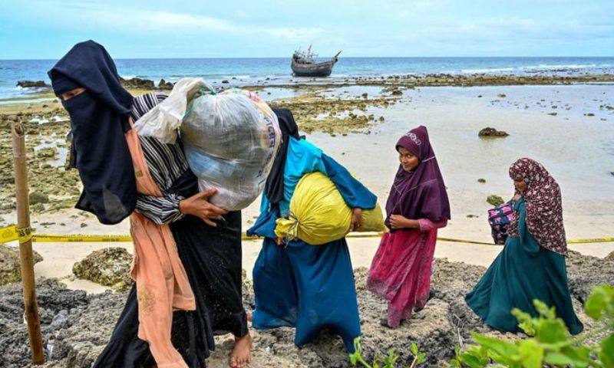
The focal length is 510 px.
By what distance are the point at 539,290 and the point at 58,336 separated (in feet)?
10.2

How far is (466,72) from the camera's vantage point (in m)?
61.2

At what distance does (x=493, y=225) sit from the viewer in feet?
12.4

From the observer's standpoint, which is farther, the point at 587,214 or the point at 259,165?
the point at 587,214

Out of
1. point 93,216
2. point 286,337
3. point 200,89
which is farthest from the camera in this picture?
point 93,216

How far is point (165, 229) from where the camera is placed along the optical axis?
2.27 m

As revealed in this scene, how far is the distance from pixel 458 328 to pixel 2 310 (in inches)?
125

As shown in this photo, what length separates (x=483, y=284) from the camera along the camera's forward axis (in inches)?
152

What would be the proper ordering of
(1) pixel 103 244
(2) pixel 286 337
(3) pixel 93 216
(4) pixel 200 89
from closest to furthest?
(4) pixel 200 89, (2) pixel 286 337, (1) pixel 103 244, (3) pixel 93 216

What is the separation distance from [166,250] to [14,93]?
3256 centimetres

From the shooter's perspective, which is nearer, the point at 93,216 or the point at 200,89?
the point at 200,89

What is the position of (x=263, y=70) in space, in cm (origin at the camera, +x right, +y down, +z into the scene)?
(-566, -1486, 6675)

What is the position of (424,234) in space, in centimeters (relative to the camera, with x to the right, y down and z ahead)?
(79, 34, 345)

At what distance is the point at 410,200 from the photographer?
135 inches

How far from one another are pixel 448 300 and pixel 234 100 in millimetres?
2740

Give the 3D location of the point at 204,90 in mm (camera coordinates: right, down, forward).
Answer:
(-427, -392, 2135)

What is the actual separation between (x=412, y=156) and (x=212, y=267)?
5.27 ft

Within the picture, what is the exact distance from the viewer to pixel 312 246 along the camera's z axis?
303cm

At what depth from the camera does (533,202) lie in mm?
3451

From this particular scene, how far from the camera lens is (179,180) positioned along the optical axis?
2262 millimetres

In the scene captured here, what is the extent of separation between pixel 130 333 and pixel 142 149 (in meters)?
0.87

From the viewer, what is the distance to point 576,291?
4285 mm

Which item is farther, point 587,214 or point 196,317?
point 587,214
